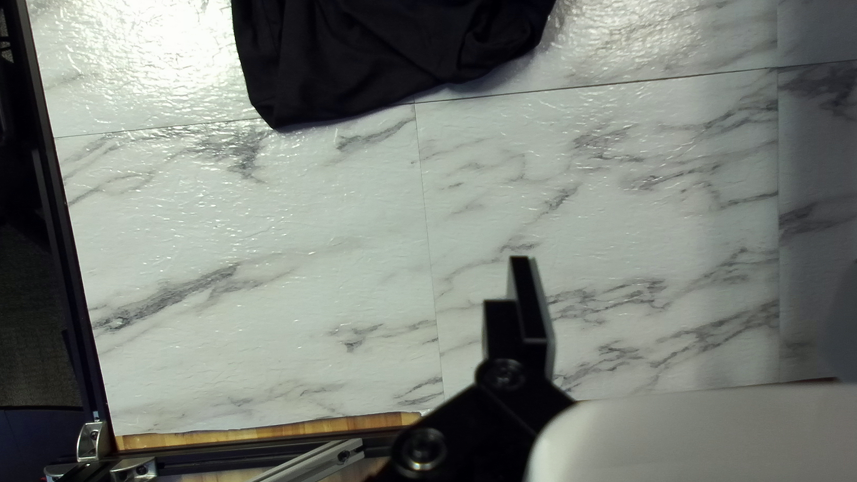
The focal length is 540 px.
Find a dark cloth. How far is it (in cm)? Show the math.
Location: (345, 49)
Edge pixels: (240, 58), (512, 58)
Apparent span = 512 - 240 = 272 px
Actual span: about 22.3 cm
Distance = focal length * actual span / apparent span = 540 * 22.3 / 272 = 44.3 cm
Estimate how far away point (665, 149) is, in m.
0.462
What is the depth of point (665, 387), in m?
0.495
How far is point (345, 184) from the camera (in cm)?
46.4
